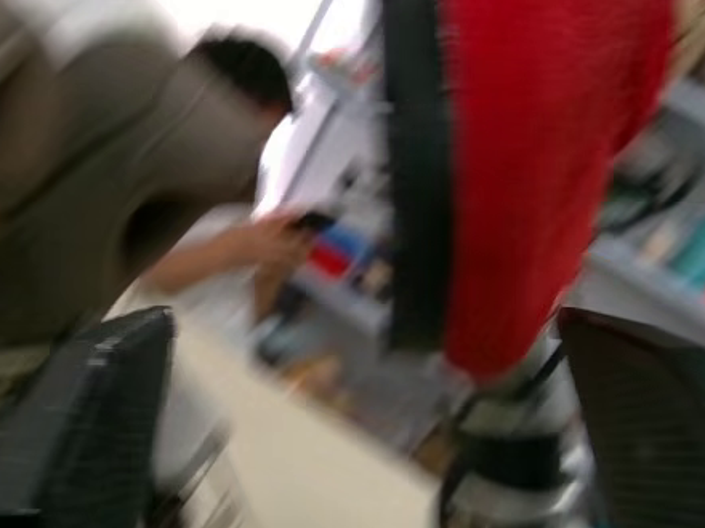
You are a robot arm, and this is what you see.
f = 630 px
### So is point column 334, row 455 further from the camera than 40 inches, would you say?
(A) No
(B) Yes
A

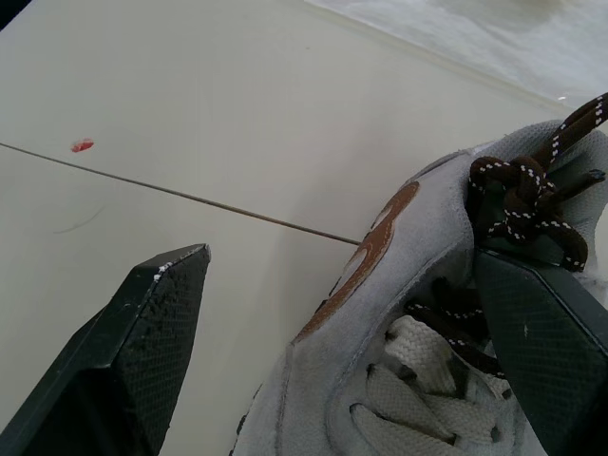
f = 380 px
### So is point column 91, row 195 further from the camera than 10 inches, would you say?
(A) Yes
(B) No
B

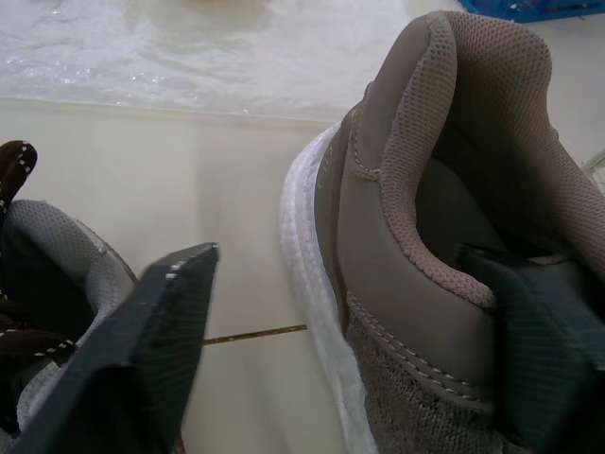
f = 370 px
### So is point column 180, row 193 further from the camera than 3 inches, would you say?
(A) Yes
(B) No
A

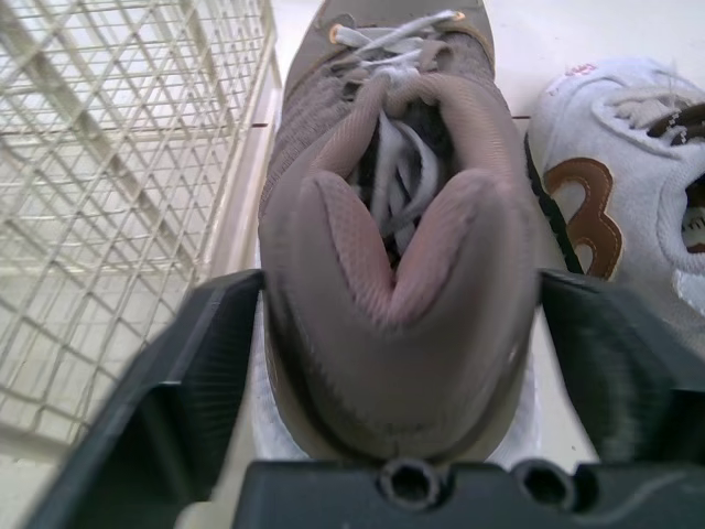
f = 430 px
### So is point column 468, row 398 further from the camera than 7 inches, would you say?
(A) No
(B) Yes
A

